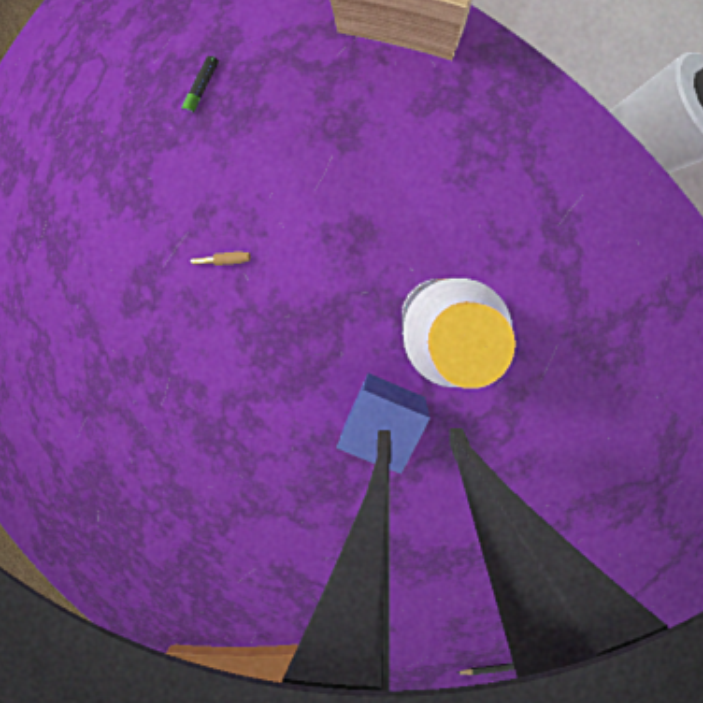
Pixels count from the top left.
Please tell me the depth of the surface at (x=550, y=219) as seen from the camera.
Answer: about 20.4 cm
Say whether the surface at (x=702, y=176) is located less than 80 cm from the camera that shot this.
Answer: yes
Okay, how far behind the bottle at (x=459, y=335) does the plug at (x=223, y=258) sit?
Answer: about 10.0 cm
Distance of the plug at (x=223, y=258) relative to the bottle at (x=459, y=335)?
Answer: about 16.3 cm
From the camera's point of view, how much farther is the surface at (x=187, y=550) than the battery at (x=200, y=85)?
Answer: about 8.3 cm
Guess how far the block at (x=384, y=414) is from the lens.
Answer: about 20.0 cm
